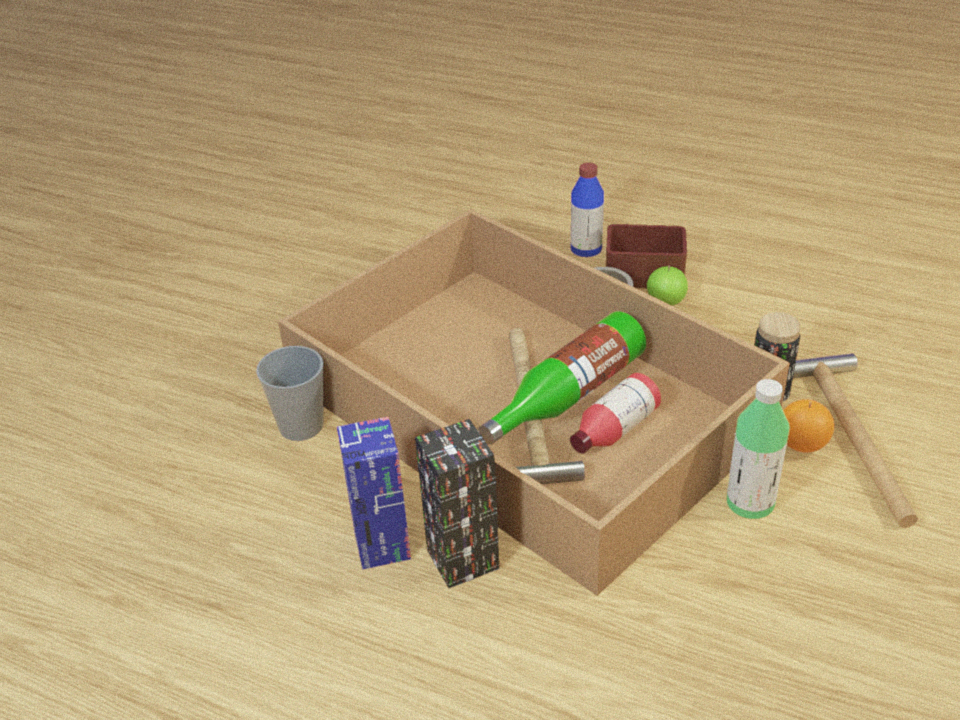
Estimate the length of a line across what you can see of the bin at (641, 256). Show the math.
Actual size: about 12.8 cm
Edges: (606, 256), (686, 256)
Apparent size = 686 - 606 = 80 px
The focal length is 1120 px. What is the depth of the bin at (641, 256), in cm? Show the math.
Distance = focal length * actual size / apparent size = 1120 * 12.8 / 80 = 179.2 cm
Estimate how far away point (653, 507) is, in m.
1.370
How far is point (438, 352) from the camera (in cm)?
173.2
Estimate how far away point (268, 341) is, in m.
1.775
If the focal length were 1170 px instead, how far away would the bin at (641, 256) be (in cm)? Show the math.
Distance = focal length * actual size / apparent size = 1170 * 12.8 / 80 = 187.2 cm
